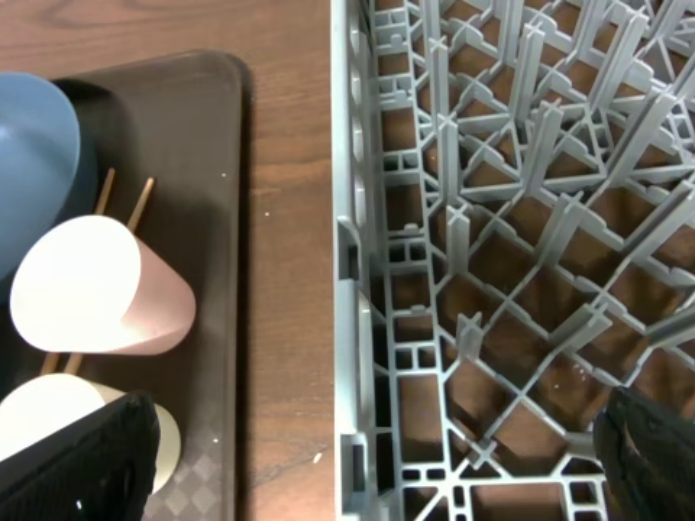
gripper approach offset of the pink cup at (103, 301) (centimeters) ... 14.1
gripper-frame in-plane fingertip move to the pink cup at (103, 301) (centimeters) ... 14.1 to the left / 5.2 down
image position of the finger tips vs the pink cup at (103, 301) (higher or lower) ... lower
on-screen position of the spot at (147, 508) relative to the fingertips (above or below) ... below
